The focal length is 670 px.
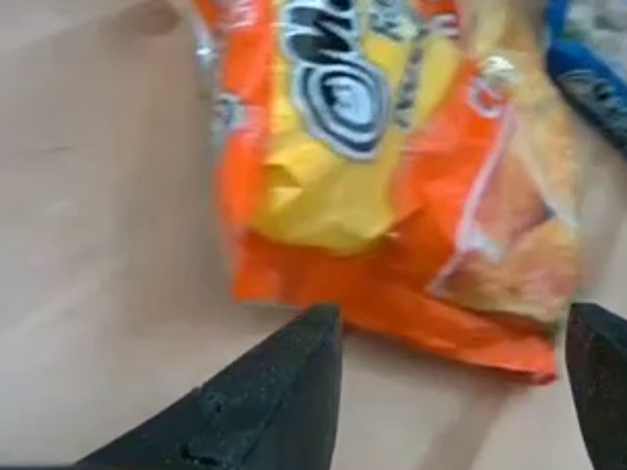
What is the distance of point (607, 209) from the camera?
24.0 centimetres

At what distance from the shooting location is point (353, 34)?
135 millimetres

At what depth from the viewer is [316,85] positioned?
0.12 m

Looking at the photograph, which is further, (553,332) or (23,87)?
(553,332)

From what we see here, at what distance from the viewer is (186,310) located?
0.433ft

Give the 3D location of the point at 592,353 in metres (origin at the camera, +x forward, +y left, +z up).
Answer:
(0.090, -0.039, -0.017)

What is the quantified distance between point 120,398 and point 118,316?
0.01 meters

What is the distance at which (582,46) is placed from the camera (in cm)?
24.5

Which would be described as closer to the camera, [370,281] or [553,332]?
[370,281]

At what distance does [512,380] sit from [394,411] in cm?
4.3

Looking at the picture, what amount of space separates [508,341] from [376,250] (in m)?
0.05

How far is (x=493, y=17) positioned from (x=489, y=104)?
4.2cm

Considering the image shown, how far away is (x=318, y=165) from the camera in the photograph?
0.12m

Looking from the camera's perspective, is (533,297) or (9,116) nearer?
(9,116)

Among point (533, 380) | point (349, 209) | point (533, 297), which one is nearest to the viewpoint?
point (349, 209)

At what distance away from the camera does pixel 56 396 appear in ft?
0.37

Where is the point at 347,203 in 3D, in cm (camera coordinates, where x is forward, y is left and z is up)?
(12.1, -0.6, 0.6)

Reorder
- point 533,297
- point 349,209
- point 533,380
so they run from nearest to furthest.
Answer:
point 349,209, point 533,297, point 533,380

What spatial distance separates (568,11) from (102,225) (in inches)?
8.03

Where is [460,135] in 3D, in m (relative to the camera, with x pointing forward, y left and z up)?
(0.146, -0.033, 0.022)

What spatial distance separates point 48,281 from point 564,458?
0.438 ft

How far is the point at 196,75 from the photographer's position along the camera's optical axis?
157mm

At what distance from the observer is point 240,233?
11.5 centimetres
